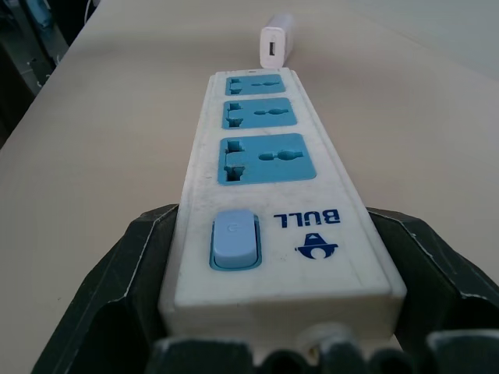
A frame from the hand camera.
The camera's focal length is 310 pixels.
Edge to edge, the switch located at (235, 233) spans 0.4 in.
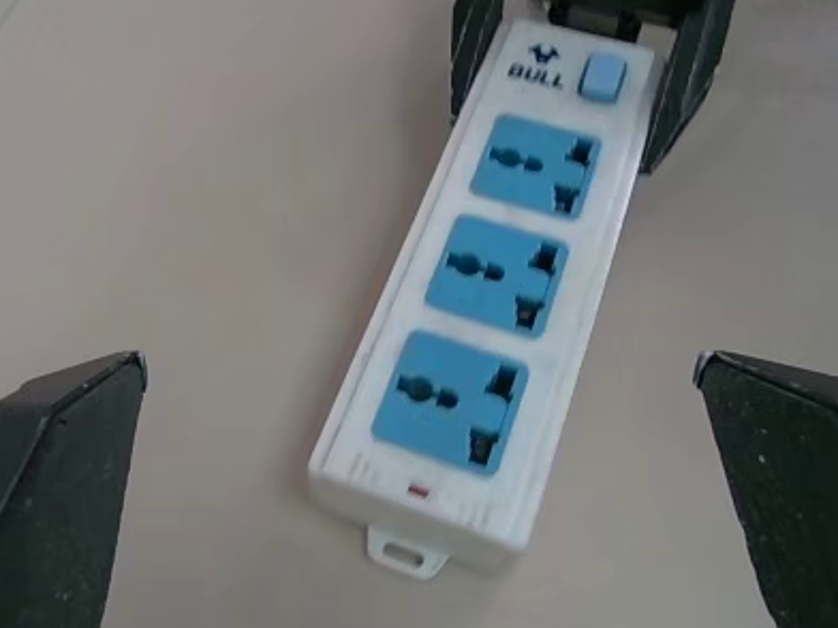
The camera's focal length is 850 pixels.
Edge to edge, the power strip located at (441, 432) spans 2.2 in.
